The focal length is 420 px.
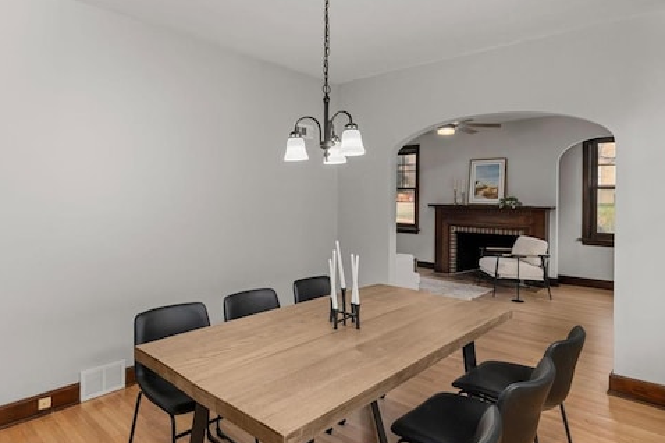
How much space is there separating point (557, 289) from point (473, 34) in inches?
193

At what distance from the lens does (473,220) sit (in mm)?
7577

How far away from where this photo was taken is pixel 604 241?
6.82m

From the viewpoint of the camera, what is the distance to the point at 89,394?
116 inches

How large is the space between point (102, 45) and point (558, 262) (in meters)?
7.15

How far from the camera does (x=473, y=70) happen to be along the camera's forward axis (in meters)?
3.98

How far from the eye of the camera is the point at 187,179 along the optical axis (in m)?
3.49

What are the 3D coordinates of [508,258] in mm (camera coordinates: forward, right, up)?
(6486, 2561, -527)

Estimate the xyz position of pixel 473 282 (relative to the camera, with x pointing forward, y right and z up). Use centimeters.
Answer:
(727, 231, -98)

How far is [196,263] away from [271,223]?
94 centimetres

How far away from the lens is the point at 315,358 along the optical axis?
71.8 inches

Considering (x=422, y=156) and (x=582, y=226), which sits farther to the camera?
(x=422, y=156)

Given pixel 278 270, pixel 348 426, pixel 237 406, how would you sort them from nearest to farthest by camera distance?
pixel 237 406
pixel 348 426
pixel 278 270

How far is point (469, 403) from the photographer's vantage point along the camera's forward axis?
213 centimetres

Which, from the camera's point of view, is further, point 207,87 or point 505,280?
point 505,280

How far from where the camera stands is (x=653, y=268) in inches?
129

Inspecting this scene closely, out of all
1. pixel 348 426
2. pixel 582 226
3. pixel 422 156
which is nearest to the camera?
pixel 348 426

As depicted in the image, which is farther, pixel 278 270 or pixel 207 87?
pixel 278 270

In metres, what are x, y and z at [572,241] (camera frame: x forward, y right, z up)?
(7.14, 3.81, -0.30)

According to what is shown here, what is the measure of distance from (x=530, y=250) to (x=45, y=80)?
20.9 ft

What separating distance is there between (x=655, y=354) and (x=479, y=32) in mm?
2737

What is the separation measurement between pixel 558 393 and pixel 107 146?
314 centimetres

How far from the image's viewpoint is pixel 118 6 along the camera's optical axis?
281 cm
